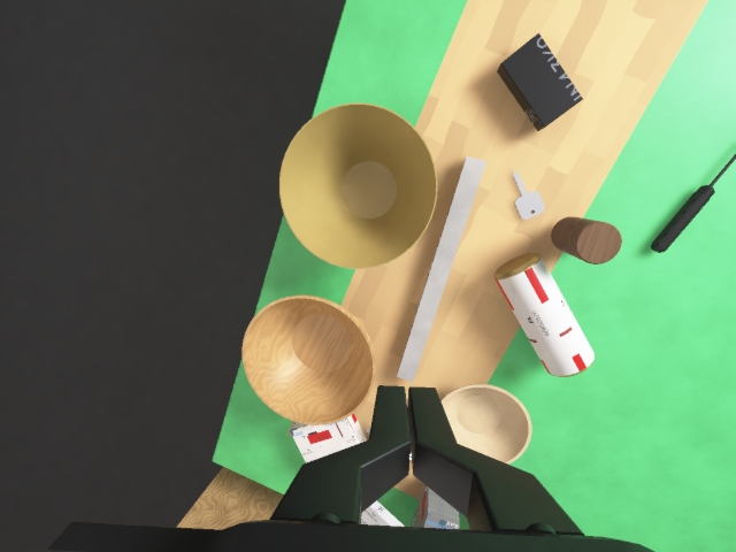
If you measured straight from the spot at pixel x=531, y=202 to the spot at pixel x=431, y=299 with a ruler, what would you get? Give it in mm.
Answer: 154
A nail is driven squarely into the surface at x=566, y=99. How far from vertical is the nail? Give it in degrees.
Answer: 0
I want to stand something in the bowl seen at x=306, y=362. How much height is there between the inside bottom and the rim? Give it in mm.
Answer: 58
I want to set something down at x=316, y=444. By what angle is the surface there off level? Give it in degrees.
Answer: 0
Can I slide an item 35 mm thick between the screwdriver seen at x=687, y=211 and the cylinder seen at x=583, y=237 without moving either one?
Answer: yes
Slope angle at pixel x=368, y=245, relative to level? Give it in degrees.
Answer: 59
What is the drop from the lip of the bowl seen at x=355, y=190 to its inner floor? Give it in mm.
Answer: 75
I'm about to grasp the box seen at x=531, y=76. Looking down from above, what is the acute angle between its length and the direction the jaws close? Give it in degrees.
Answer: 51
